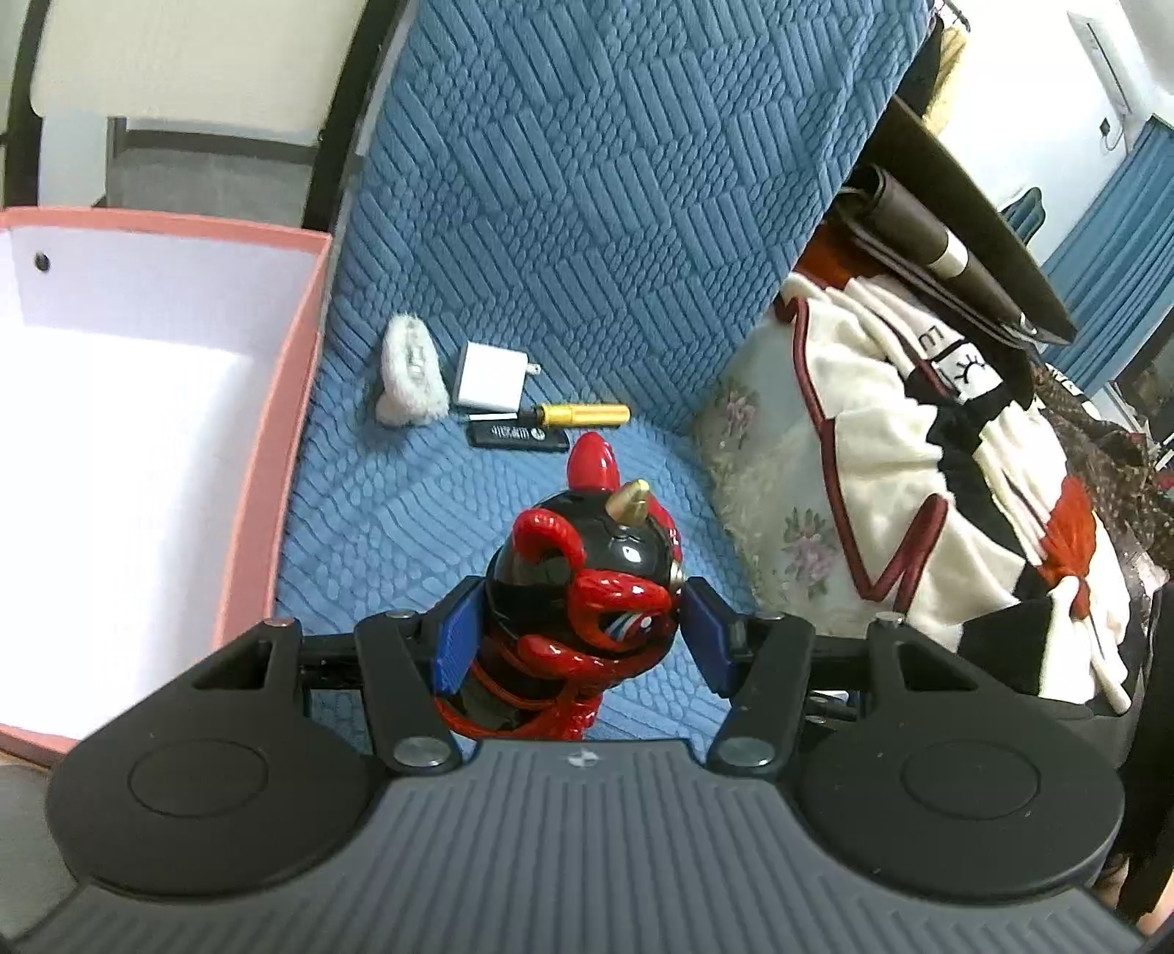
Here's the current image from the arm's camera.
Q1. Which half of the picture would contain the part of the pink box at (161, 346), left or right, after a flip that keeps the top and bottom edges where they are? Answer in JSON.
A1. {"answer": "right"}

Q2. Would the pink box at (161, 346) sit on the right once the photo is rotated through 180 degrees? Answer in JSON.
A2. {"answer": "yes"}

